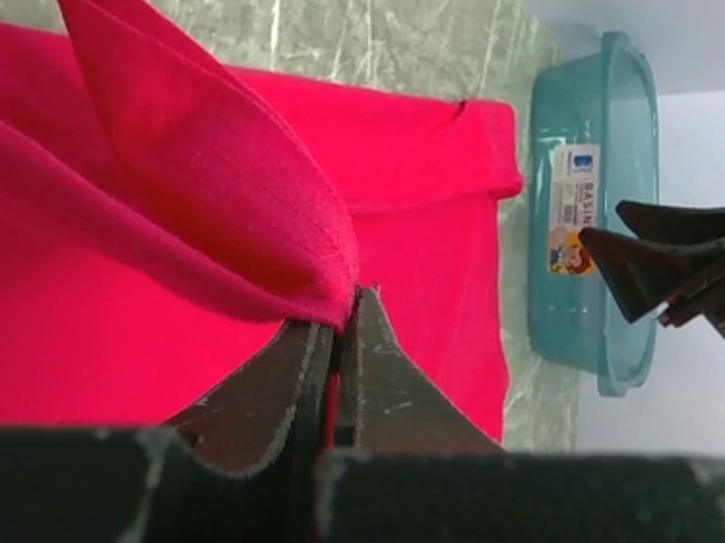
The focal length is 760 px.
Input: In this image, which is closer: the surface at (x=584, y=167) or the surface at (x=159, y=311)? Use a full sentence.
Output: When the surface at (x=584, y=167) and the surface at (x=159, y=311) are compared by distance to the camera, the closer is the surface at (x=159, y=311).
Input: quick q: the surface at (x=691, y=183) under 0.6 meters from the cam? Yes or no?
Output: no
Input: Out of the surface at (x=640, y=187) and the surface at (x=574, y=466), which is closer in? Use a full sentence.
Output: In this photo, of the surface at (x=640, y=187) and the surface at (x=574, y=466), the one closer to the camera is the surface at (x=574, y=466).
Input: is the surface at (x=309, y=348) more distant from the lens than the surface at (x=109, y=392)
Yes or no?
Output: no
